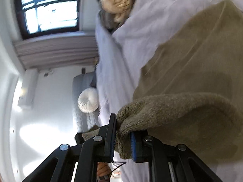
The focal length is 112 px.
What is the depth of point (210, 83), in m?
0.134
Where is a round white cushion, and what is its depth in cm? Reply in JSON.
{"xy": [88, 100], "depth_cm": 160.1}
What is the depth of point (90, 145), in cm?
6.8
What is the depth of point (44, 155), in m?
1.449
